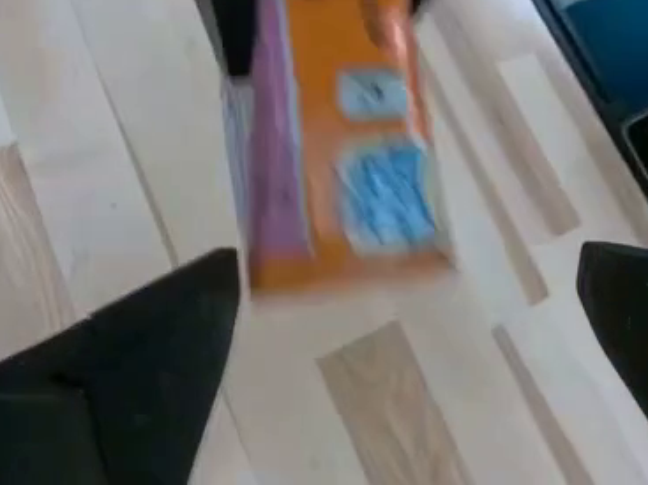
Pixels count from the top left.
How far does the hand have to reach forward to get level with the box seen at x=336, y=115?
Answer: Roughly 1.0 cm.
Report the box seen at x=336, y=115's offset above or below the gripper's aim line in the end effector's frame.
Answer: Up by 2.8 cm.
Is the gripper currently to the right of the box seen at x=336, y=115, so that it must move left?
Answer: yep
